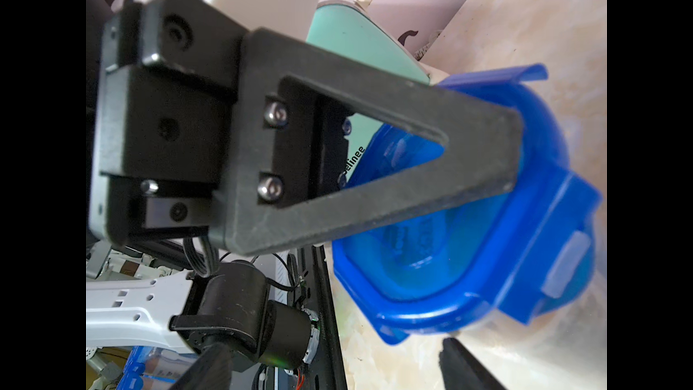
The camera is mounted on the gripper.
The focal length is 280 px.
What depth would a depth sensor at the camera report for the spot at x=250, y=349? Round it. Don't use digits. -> Twenty-seven centimetres
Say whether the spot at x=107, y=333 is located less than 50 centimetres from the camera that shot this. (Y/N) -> Y
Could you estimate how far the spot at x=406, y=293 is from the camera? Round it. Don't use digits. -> Nine centimetres
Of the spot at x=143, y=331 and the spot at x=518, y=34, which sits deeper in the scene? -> The spot at x=518, y=34
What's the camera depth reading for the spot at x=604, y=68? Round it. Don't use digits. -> Twenty-two centimetres
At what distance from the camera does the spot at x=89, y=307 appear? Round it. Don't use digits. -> Twenty-six centimetres
